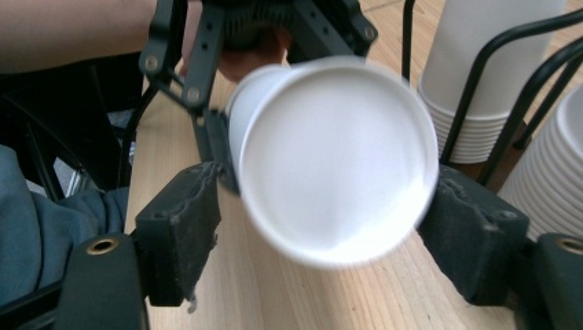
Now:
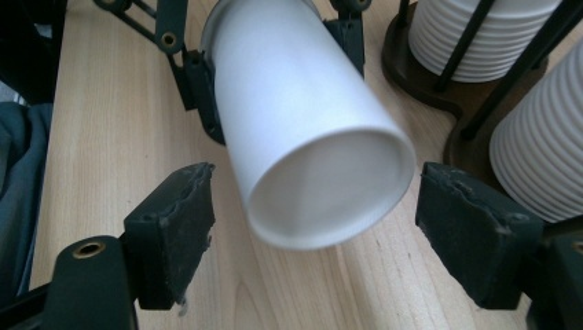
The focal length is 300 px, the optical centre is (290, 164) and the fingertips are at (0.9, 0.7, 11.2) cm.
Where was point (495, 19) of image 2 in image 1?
[471, 121]
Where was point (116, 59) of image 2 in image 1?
[177, 153]
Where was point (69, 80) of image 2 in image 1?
[140, 171]
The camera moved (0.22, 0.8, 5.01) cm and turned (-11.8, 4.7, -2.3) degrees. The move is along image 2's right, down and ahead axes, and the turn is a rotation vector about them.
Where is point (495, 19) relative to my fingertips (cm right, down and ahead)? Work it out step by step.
Match in image 1: (471, 121)
Lens distortion: small
Corrected for the turn = (471, 121) rotated by (11.8, -4.7, 2.3) degrees = (449, 66)
Parallax in y = 66 - 19 = 47 px
Pixels from centre = 66 - 164 = -98 px
Depth = (focal length * move down - pixels from centre * move ahead) / parallax = (300 * 0.8 - (-98) * 5.01) / 47 = (240 - (-490.98)) / 47 = 730.98 / 47 = 15.6 cm
Right of the camera ~ 10.8 cm
Down from the camera ~ -7.6 cm
Offset = (right, down, depth) - fingertips = (10.8, -7.6, 15.6) - (0.9, 0.7, 11.2) = (9.9, -8.3, 4.4) cm
Between the fingers? no
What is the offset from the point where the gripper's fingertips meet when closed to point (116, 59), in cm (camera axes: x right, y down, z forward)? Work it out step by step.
Match in image 1: (177, 153)
Lens distortion: small
Corrected for the turn = (177, 153) rotated by (11.8, -4.7, 2.3) degrees = (146, 83)
Parallax in x = 146 - 116 = 30 px
Pixels from centre = 146 - 290 = -144 px
Depth = (focal length * move right - pixels from centre * move ahead) / parallax = (300 * 0.22 - (-144) * 5.01) / 30 = (66 - (-721.44)) / 30 = 787.44 / 30 = 26.2 cm
Right of the camera ~ -15.4 cm
Down from the camera ~ -9.3 cm
Offset = (right, down, depth) - fingertips = (-15.4, -9.3, 26.2) - (0.9, 0.7, 11.2) = (-16.3, -10.0, 15.0) cm
Between the fingers? no
